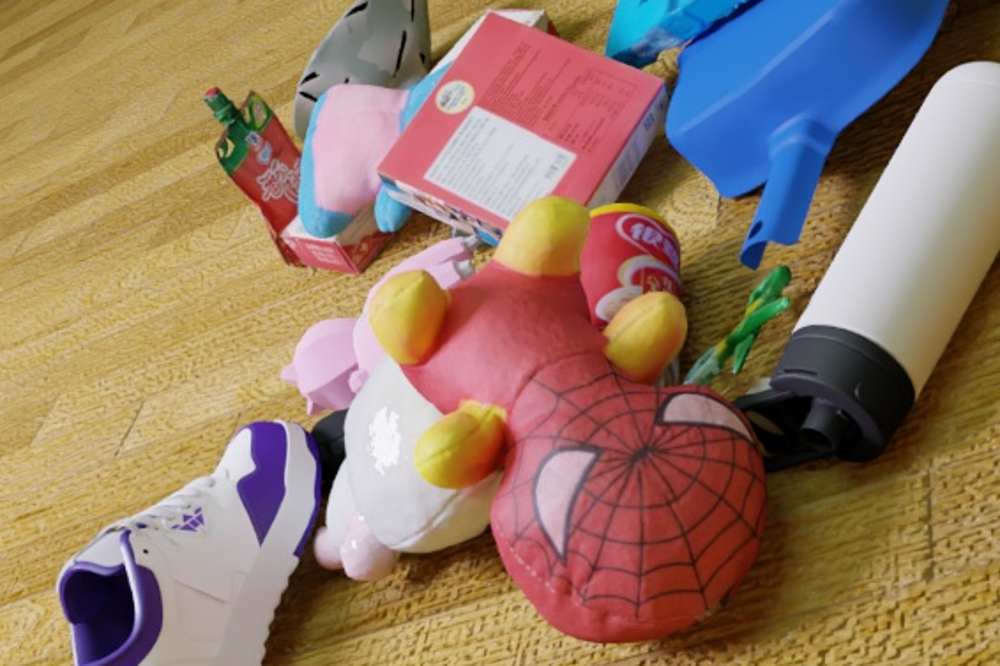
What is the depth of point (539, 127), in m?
1.05
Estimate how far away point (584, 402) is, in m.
0.70
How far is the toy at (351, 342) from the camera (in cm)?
100.5
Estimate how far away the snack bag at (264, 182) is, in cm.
125.6
